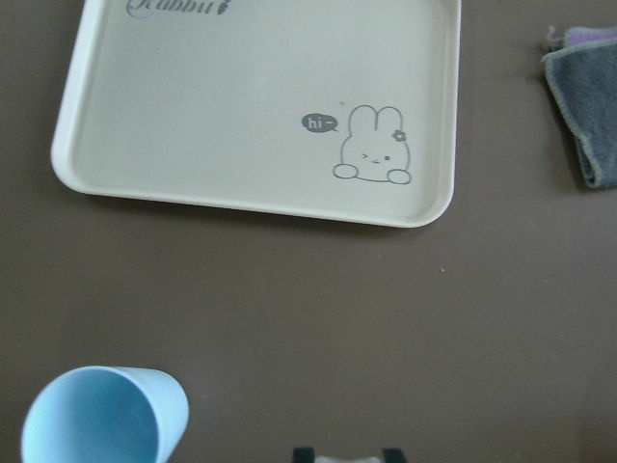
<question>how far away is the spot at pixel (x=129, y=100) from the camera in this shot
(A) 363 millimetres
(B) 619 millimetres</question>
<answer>(A)</answer>
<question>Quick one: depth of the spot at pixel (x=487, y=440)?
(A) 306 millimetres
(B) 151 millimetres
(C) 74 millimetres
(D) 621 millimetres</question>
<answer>(A)</answer>
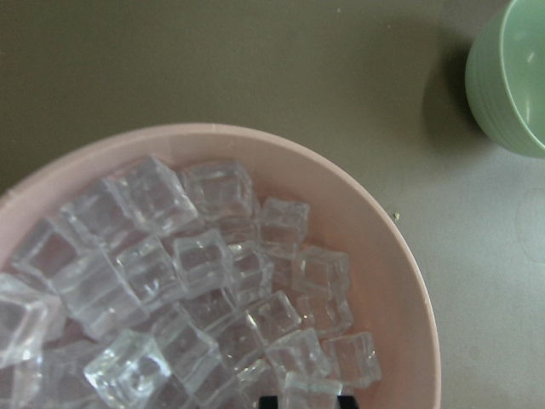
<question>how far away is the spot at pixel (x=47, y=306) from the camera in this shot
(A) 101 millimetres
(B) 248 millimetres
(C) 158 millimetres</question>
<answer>(C)</answer>
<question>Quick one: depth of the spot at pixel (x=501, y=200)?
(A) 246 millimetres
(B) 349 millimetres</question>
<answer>(B)</answer>
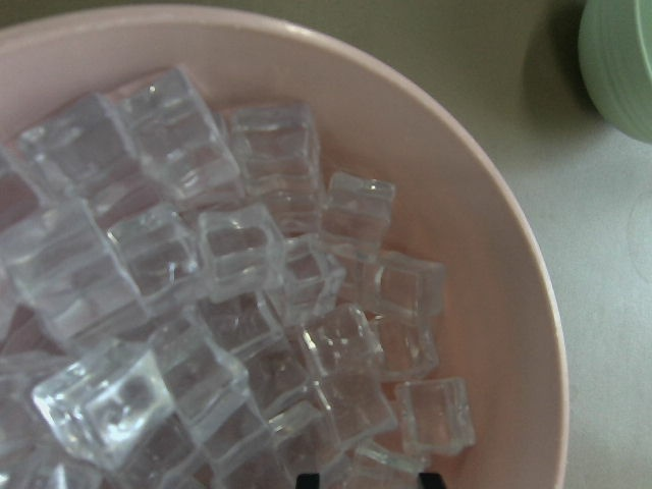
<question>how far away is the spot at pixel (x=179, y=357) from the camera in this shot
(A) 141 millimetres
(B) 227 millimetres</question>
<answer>(A)</answer>
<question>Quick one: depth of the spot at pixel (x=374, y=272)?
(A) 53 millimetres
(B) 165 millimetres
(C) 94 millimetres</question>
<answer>(B)</answer>
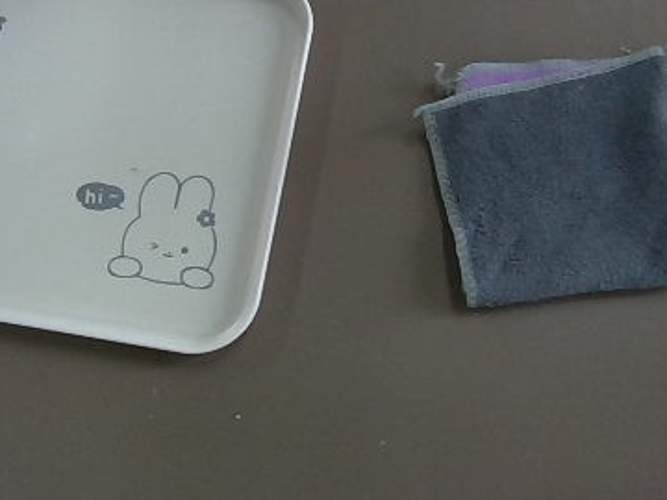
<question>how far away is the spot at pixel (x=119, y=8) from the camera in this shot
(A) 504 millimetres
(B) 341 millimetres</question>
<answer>(A)</answer>
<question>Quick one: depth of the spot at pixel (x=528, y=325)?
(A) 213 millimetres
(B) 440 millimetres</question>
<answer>(B)</answer>
